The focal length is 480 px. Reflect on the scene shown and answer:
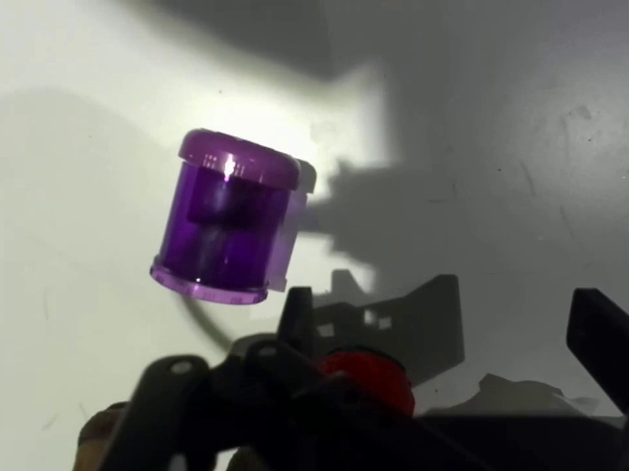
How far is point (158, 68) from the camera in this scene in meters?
0.21

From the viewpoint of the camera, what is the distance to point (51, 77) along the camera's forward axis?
21.6 cm

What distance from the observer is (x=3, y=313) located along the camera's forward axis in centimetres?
23.3

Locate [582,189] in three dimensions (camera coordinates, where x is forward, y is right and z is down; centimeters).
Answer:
(20.6, 11.9, -2.1)

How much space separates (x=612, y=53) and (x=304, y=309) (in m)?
0.17

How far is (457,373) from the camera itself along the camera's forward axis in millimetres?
221

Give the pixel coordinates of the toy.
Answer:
[375, 382]

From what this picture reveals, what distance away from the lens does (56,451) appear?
24.1 cm

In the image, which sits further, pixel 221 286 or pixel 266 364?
pixel 221 286

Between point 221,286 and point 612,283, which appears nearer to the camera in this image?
point 221,286

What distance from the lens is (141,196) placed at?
0.22 metres

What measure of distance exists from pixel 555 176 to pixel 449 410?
11.9 centimetres

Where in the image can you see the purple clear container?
(223,219)

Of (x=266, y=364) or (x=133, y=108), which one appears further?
(x=133, y=108)

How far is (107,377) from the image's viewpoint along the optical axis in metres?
0.23

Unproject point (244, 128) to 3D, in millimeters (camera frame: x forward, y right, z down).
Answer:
(213, -30, -47)

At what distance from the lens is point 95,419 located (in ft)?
0.73

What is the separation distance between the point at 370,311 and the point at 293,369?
0.12 metres

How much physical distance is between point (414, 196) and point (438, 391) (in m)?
0.09
